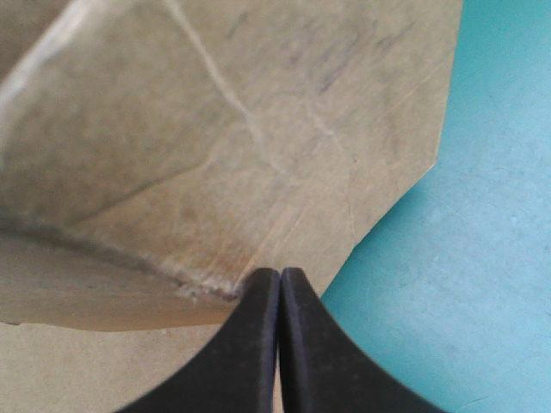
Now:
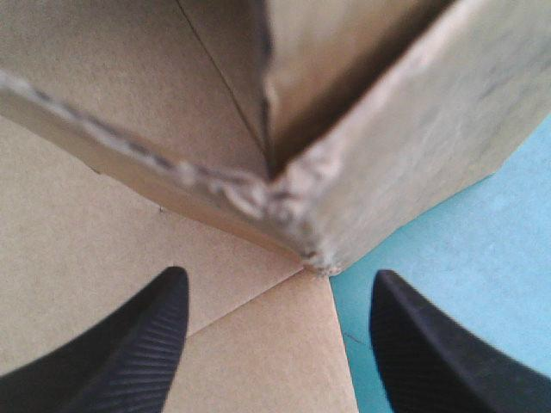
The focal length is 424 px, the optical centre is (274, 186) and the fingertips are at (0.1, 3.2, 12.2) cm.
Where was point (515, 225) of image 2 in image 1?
[455, 234]
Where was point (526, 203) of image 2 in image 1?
[462, 211]
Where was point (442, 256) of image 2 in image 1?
[393, 274]
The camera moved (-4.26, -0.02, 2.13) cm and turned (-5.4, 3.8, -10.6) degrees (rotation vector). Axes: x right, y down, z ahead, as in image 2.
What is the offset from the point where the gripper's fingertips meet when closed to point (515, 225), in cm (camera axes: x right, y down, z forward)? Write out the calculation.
Match in image 1: (455, 234)
Lens distortion: small
Corrected for the turn = (455, 234) rotated by (5.4, -3.8, 10.6) degrees = (413, 222)
Parallax in x = 413 - 515 = -102 px
Pixels from centre = 413 - 274 = 139 px
Depth = (focal length · move right - pixels from centre · move ahead) / parallax = (424 · (-4.26) - 139 · 2.13) / (-102) = (-1806.24 - 296.07) / (-102) = -2102.31 / (-102) = 20.6 cm
Right of the camera ≈ 11.5 cm
Down from the camera ≈ 1.9 cm
Offset = (right, down, depth) - fingertips = (11.5, 1.9, 20.6) - (0.1, 3.2, 12.2) = (11.4, -1.3, 8.4) cm
Between the fingers? no
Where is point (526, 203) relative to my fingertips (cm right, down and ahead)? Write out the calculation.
Match in image 1: (462, 211)
Lens distortion: small
Corrected for the turn = (462, 211) rotated by (5.4, -3.8, 10.6) degrees = (425, 202)
Parallax in x = 425 - 526 = -101 px
Pixels from centre = 425 - 274 = 151 px
Depth = (focal length · move right - pixels from centre · move ahead) / parallax = (424 · (-4.26) - 151 · 2.13) / (-101) = (-1806.24 - 321.63) / (-101) = -2127.87 / (-101) = 21.1 cm
Right of the camera = (x - centre x) · depth / focal length = (526 - 274) · 21.1 / 424 = 12.5 cm
Down from the camera = (y - centre y) · depth / focal length = (203 - 186) · 21.1 / 424 = 0.8 cm
Offset = (right, down, depth) - fingertips = (12.5, 0.8, 21.1) - (0.1, 3.2, 12.2) = (12.4, -2.4, 8.9) cm
Between the fingers? no
